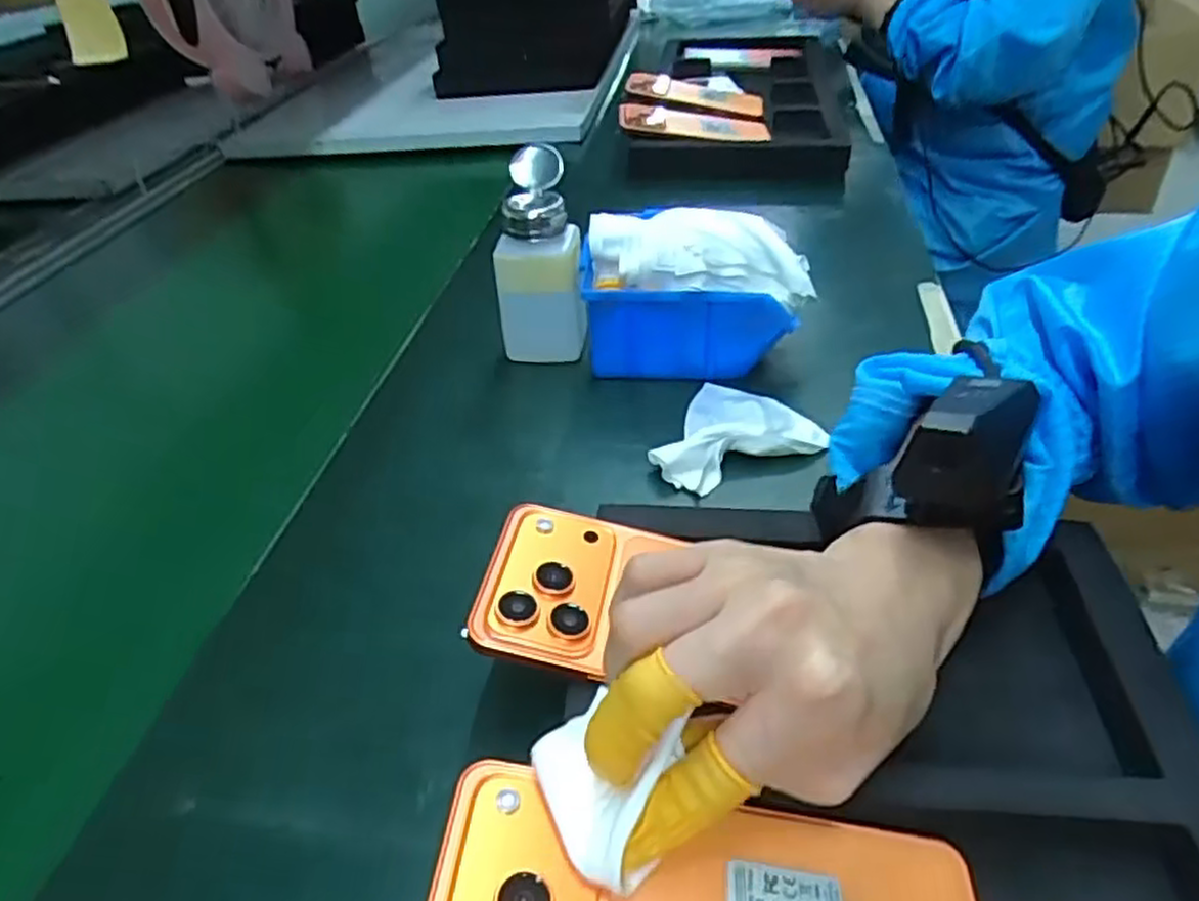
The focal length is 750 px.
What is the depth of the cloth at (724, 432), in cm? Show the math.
Edges: (664, 481), (816, 423)
True span ≈ 9.4 cm
Apparent span = sqrt((816 - 664)^2 + (481 - 423)^2) = 163 px
Distance from the camera = focal length * true span / apparent span = 750 * 9.4 / 163 = 43.3 cm
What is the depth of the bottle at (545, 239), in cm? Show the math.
Edges: (529, 144), (545, 363)
True span ≈ 14.5 cm
Apparent span = sqrt((545 - 529)^2 + (363 - 144)^2) = 220 px
Distance from the camera = focal length * true span / apparent span = 750 * 14.5 / 220 = 49.4 cm
